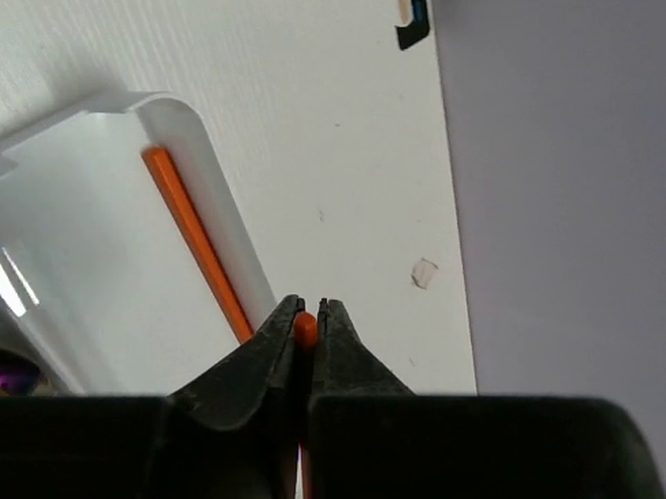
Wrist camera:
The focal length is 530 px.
The spot at pixel (360, 12) appears at a camera distance of 10.8 inches.
The spot at pixel (87, 175) appears at a camera distance of 7.3 inches.
Relative to the camera, the spot at pixel (427, 355) sits at a depth of 16.3 inches.
Along the camera's viewing axis, the spot at pixel (457, 40) is 12.7 inches out.
When the spot at pixel (649, 206) and the spot at pixel (305, 22) are compared by camera distance, the farther is the spot at pixel (649, 206).
The photo places the spot at pixel (478, 6) at a depth of 11.9 inches.
distance from the spot at pixel (457, 40) to the spot at pixel (478, 6) is roughly 0.9 inches
